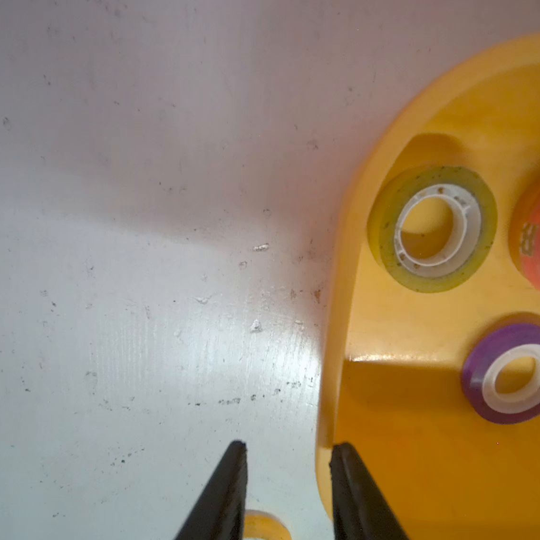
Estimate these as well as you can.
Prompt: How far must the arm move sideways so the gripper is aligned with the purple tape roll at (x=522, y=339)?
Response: Right by 4.6 inches.

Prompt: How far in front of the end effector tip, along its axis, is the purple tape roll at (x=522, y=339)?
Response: ~2.6 inches.

